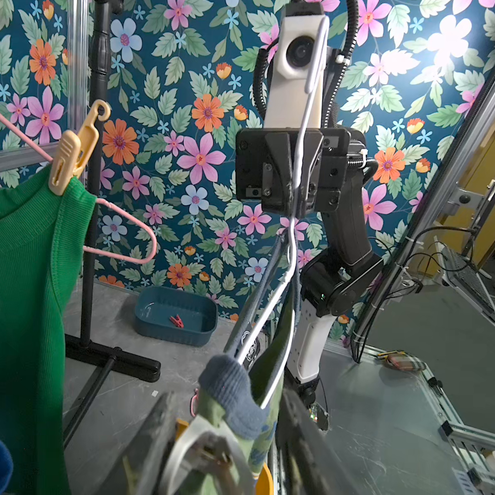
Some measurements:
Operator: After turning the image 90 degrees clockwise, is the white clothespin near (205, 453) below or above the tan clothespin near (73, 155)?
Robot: below
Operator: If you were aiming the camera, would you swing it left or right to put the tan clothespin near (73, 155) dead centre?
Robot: left
